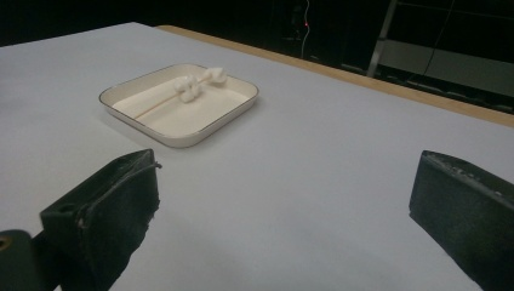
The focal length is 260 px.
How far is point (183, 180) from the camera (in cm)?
23.1
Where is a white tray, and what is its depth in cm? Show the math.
Location: (178, 124)
Edge pixels: (128, 124), (247, 82)
Size in pixels = sqrt((247 - 128)^2 + (124 - 82)^2) = 126 px
True size: about 15.7 cm
Distance from the camera = focal length * true size / size in pixels = 260 * 15.7 / 126 = 32.4 cm
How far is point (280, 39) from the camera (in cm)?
168.4
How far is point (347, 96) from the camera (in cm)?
37.5
